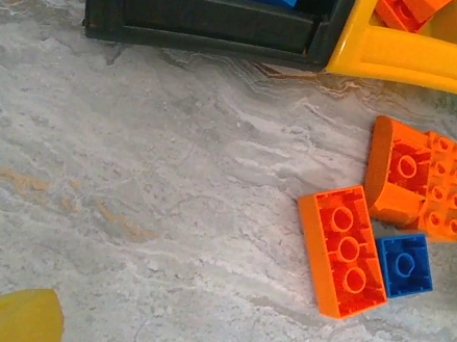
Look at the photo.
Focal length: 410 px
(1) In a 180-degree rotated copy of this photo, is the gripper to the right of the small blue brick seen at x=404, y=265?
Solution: Yes
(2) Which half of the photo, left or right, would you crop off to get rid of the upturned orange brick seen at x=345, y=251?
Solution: Right
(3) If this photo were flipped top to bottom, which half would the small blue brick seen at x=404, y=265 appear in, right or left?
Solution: Right
